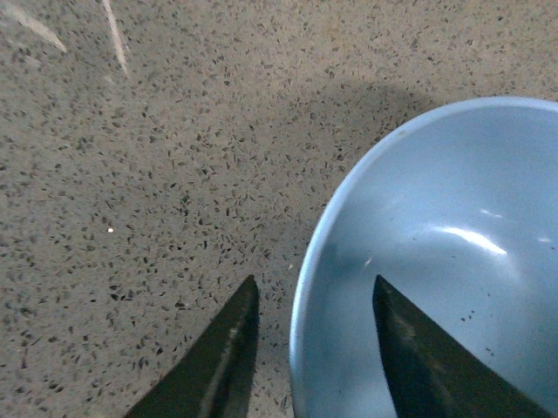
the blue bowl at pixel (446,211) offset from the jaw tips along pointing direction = 3.2 cm.
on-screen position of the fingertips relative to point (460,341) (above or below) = Above.
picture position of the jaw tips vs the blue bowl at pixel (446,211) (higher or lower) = Lower.
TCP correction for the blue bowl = 5.2 cm to the right, 0.7 cm up.
